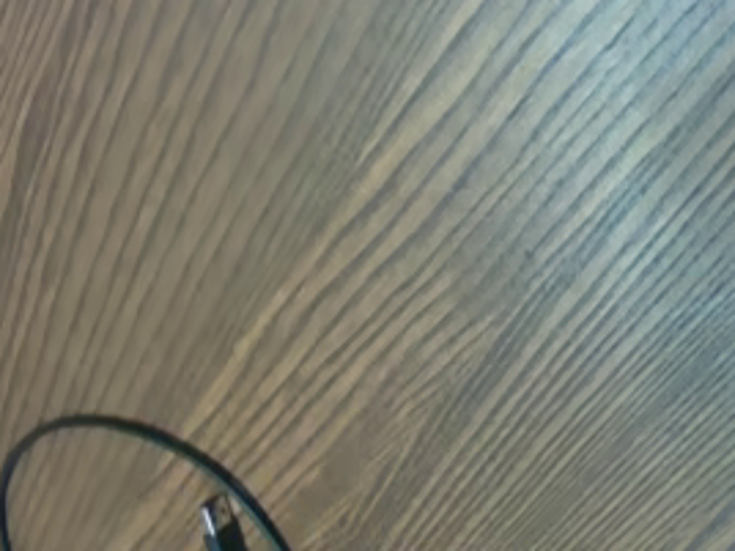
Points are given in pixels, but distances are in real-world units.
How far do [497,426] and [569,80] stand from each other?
0.390 ft

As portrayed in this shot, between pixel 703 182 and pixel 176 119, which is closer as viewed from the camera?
pixel 703 182

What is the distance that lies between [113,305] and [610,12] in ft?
0.74

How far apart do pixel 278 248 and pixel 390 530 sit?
115 millimetres

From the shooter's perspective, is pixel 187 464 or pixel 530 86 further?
pixel 187 464

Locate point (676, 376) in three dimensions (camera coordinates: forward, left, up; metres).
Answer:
(0.268, -0.097, -0.032)

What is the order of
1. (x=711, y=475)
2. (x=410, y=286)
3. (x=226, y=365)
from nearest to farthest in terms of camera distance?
(x=711, y=475) → (x=410, y=286) → (x=226, y=365)

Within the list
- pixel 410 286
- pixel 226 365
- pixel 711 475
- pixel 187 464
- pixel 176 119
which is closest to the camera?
pixel 711 475

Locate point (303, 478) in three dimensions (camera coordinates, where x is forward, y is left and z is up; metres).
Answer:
(0.352, 0.024, -0.080)

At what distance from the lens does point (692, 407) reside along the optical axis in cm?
26.8

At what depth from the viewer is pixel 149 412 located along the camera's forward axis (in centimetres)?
38.0

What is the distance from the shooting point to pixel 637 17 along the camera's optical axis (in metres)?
0.25

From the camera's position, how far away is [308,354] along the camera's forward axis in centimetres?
33.3

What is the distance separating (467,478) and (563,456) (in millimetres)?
39

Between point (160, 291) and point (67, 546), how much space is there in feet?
0.51

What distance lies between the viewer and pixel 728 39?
0.773 ft

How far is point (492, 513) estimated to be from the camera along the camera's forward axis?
1.032 ft

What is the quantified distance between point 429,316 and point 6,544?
0.27 metres

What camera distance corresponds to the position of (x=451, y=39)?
0.27 meters

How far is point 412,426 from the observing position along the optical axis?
12.59 inches

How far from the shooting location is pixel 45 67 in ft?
1.16

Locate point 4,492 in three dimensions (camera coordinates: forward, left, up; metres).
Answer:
(0.441, 0.170, -0.104)

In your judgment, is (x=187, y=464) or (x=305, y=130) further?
(x=187, y=464)
